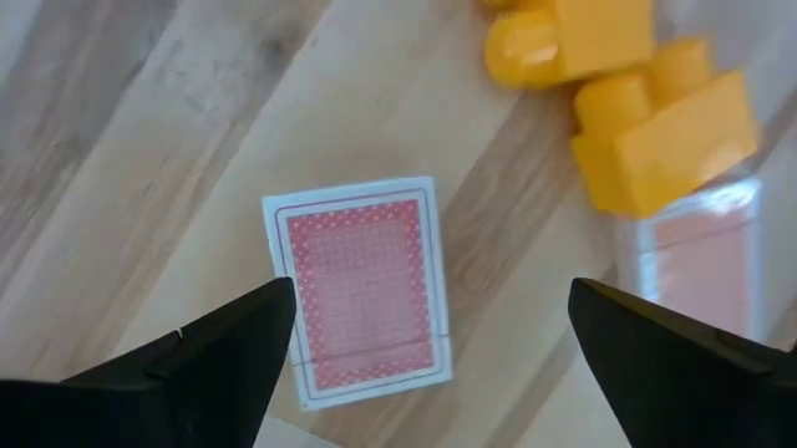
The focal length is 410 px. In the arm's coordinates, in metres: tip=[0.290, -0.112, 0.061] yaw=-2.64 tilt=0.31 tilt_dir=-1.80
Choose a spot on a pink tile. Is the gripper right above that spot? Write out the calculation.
Pink tile: pixel (361, 289)
Going straight down, the gripper lands at: (398, 259)
Error right in the image ≈ -0.014 m
Error up in the image ≈ -0.012 m
Image right, in the arm's axes = (cos(yaw), sin(yaw)) = (cos(-2.64), sin(-2.64)) = (-0.877, -0.481)
Image up, in the arm's axes = (-sin(yaw), cos(yaw)) = (0.481, -0.877)
Move = error right * image right + error up * image up = -0.014 * (-0.877, -0.481) + (-0.012) * (0.481, -0.877) = (0.007, 0.017) m
New position = tip + move = (0.290, -0.112) + (0.007, 0.017) = (0.297, -0.095) m
Length of the move = sqrt(0.007^2 + 0.017^2) = 0.018 m
Lined up (within 0.02 m)? 0.018 < 0.02, so yes
